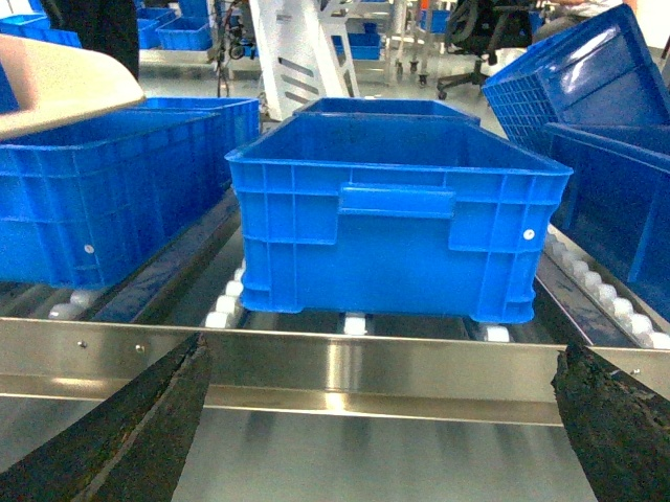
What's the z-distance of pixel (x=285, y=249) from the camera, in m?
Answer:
approximately 0.41 m
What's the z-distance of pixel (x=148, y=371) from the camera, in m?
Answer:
approximately 0.08 m
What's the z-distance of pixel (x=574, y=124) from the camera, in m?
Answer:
approximately 0.77 m
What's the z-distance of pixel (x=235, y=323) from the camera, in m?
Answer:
approximately 0.45 m
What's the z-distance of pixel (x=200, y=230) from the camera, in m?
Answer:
approximately 0.62 m
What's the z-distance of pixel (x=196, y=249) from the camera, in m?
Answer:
approximately 0.56 m
